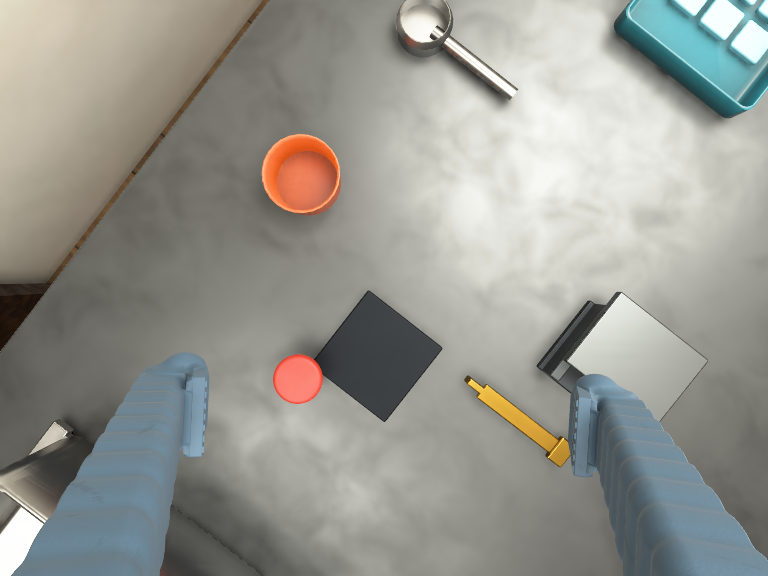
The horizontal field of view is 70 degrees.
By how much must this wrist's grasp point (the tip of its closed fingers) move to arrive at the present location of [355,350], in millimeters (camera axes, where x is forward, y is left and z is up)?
(274, 33, -1)

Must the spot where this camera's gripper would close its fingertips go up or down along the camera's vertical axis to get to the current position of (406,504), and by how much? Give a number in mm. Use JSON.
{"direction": "down", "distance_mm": 168}

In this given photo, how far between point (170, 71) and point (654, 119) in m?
1.167

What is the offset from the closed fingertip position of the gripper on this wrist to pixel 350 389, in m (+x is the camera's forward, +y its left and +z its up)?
(0.275, 0.038, -0.042)

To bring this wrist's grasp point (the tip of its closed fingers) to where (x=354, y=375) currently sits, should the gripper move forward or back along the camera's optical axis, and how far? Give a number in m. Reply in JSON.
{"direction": "forward", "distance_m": 0.274}

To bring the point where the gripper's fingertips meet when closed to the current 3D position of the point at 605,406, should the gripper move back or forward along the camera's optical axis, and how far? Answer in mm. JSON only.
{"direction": "back", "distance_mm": 40}

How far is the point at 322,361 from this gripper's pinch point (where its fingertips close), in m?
0.283

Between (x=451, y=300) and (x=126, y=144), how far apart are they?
3.769 feet

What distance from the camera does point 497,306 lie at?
0.578 m

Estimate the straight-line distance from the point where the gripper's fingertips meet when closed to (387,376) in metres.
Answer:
0.276

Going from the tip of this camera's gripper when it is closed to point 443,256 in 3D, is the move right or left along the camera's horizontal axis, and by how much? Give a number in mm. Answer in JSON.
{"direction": "right", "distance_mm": 60}

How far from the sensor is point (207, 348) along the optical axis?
58.1 cm

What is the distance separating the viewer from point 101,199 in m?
1.456

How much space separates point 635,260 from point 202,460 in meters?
0.508

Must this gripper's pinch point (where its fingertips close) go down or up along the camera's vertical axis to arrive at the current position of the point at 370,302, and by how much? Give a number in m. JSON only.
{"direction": "up", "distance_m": 0.049}

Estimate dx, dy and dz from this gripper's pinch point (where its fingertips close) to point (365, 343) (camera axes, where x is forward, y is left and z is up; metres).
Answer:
(0.274, 0.022, 0.006)

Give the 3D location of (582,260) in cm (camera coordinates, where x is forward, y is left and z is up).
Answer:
(57.7, -21.0, 2.9)

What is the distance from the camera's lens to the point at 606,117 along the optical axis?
574mm

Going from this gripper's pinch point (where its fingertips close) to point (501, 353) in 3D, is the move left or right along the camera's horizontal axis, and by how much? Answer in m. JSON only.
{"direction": "right", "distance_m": 0.122}

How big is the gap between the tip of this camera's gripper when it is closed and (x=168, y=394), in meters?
0.118
